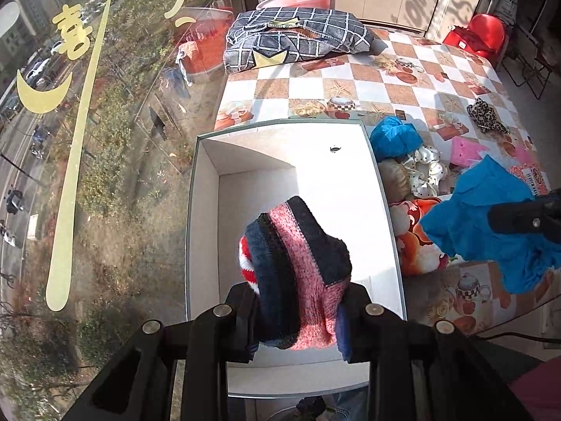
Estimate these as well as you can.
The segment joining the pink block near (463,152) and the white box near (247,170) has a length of 13 inches.
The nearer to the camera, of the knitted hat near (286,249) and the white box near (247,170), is the knitted hat.
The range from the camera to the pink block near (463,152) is 11 inches.
